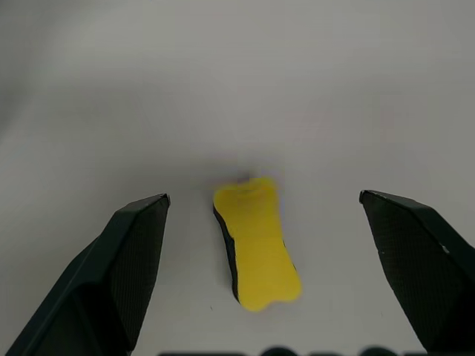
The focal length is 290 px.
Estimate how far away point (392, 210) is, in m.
0.08
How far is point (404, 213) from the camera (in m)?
0.08
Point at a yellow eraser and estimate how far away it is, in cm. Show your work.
Pixel: (256, 248)
Edges: (240, 183), (271, 302)
Apparent size = sqrt((271 - 240)^2 + (302 - 183)^2) = 123 px
Actual size: about 6.7 cm
Distance = focal length * actual size / apparent size = 290 * 6.7 / 123 = 15.8 cm
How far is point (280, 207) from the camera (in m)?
0.18
